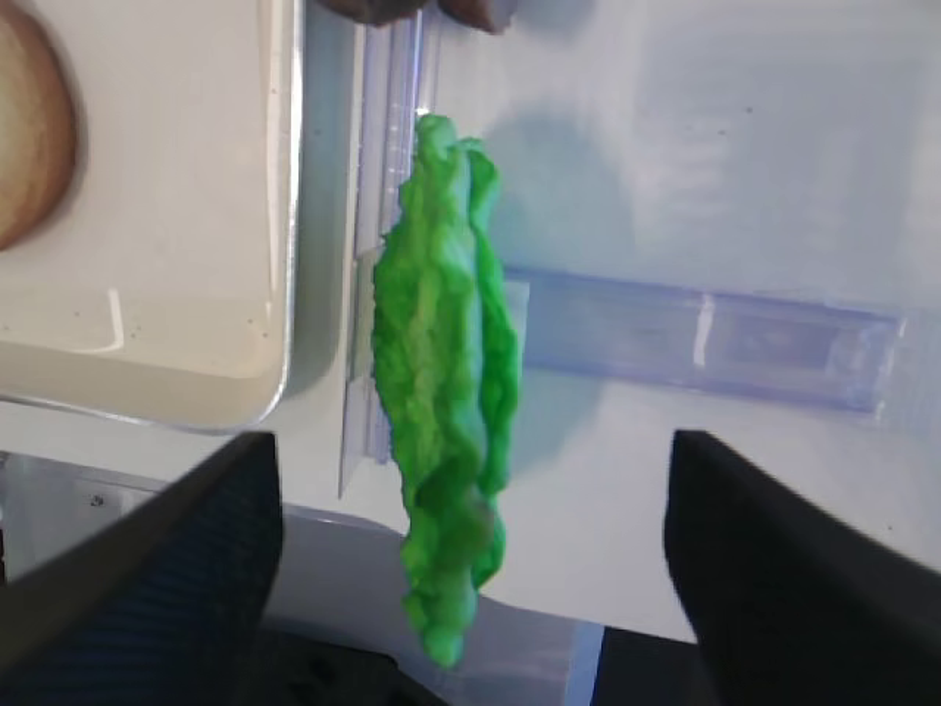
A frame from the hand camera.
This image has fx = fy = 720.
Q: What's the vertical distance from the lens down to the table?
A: 23.0 centimetres
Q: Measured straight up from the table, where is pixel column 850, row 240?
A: 0.0 centimetres
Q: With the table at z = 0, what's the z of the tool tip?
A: 12.0 centimetres
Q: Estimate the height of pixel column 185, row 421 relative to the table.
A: 2.2 centimetres
